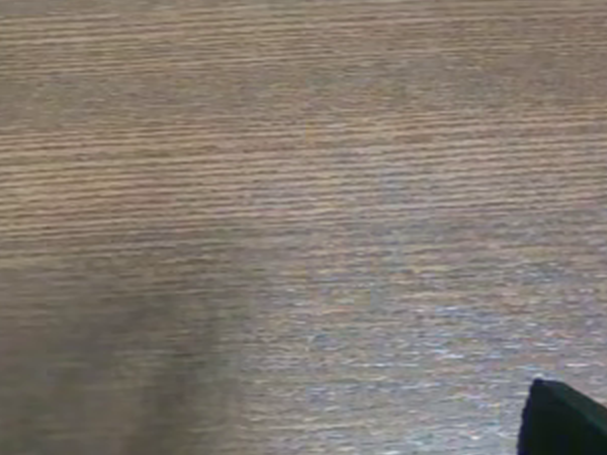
camera depth of the surface at <102, 437>: 6.3 in
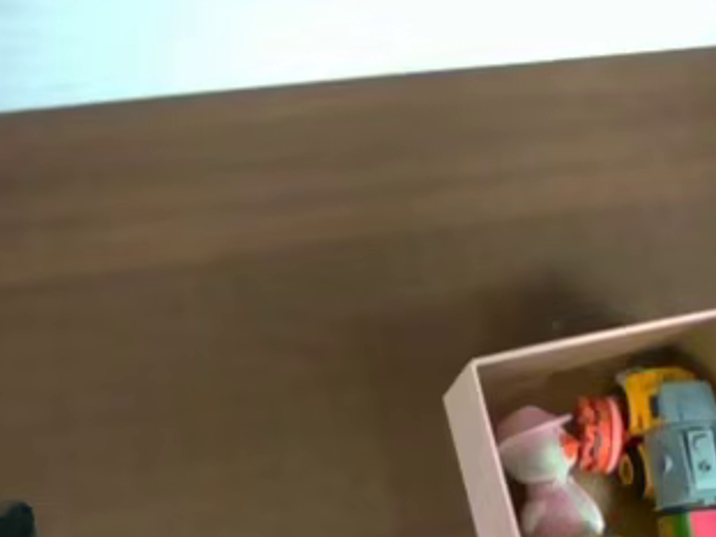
camera depth of the surface at <420, 229>: 23.7 in
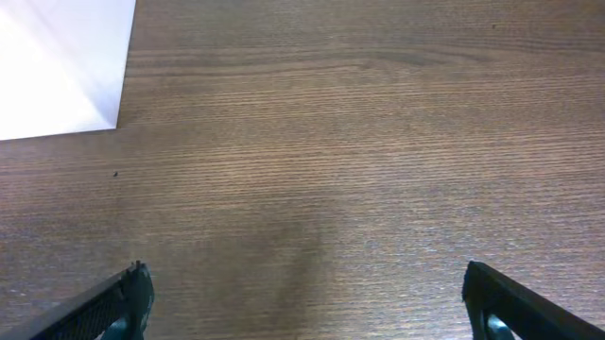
camera depth of the surface at <250, 182>: 7.5 in
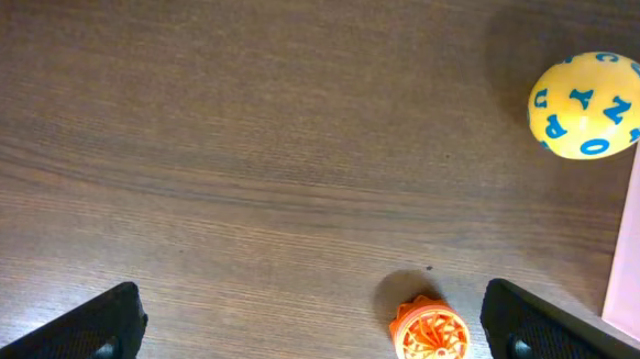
camera depth of the surface at <143, 101>: 9.8 in
